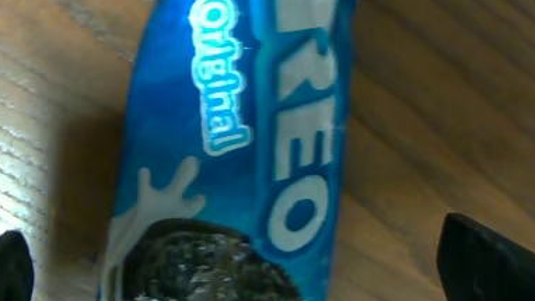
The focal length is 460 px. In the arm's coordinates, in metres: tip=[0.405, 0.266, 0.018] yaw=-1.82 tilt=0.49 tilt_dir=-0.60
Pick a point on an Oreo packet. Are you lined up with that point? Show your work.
Oreo packet: pixel (219, 249)
Spot straight below the gripper: (221, 264)
Gap right in the picture ≈ -0.001 m
Gap up in the picture ≈ 0.004 m
Picture right, in the arm's axes = (cos(yaw), sin(yaw)) = (cos(-1.82), sin(-1.82)) = (-0.247, -0.969)
Picture up, in the arm's axes = (-sin(yaw), cos(yaw)) = (0.969, -0.247)
Move = gap right * picture right + gap up * picture up = -0.001 * (-0.247, -0.969) + 0.004 * (0.969, -0.247) = (0.004, 0.000) m
Target = tip + move = (0.405, 0.266) + (0.004, 0.000) = (0.409, 0.266) m
Length of the move = sqrt(0.004^2 + 0.000^2) = 0.004 m
Lined up (within 0.02 m)? 0.004 < 0.02, so yes
